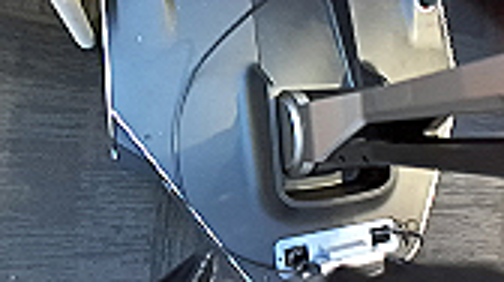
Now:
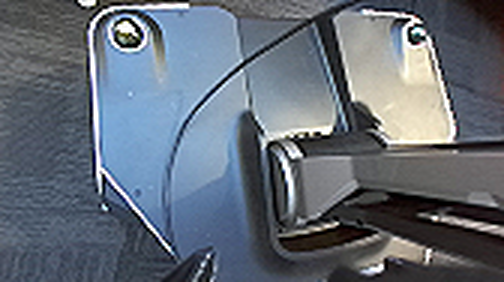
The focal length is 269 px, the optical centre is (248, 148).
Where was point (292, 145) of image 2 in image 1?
[301, 94]
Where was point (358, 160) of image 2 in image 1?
[368, 94]
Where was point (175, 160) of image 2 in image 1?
[184, 109]
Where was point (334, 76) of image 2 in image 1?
[343, 38]
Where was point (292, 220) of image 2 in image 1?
[298, 166]
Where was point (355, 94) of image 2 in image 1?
[363, 55]
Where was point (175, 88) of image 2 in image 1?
[185, 37]
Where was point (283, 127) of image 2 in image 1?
[291, 82]
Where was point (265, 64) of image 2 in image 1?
[275, 19]
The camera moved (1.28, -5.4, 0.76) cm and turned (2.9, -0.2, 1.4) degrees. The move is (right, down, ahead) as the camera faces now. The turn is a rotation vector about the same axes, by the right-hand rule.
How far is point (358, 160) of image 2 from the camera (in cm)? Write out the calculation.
Same point in image 1: (368, 94)
Lens distortion: small
Corrected for the turn = (368, 94) rotated by (-2.9, 0.2, -1.4) degrees = (367, 105)
Shift in y = 105 - 160 = -55 px
Pixels from centre = 105 - 148 = -43 px
Depth = (focal length * move down - pixels from centre * move ahead) / shift = (269 * (-5.4) - (-43) * 0.76) / (-55) = (-1452.6 - (-32.68)) / (-55) = -1419.92 / (-55) = 25.8 cm
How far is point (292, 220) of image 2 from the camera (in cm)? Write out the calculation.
Same point in image 1: (298, 166)
Lens distortion: small
Corrected for the turn = (298, 166) rotated by (-2.9, 0.2, -1.4) degrees = (300, 179)
Shift in y = 179 - 220 = -41 px
Pixels from centre = 179 - 148 = 31 px
Depth = (focal length * move down - pixels from centre * move ahead) / shift = (269 * (-5.4) - 31 * 0.76) / (-41) = (-1452.6 - 23.56) / (-41) = -1476.16 / (-41) = 36.0 cm
